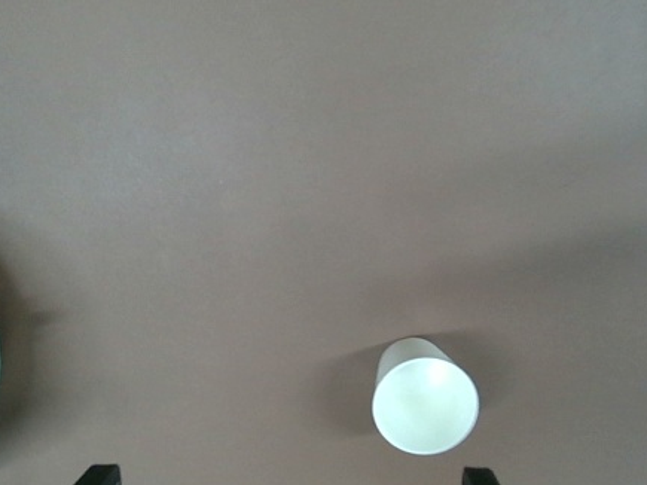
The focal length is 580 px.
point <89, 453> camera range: 52.4 cm
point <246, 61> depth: 47.0 cm
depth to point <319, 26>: 46.4 cm
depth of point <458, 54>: 46.3 cm
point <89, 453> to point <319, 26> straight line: 42.8 cm
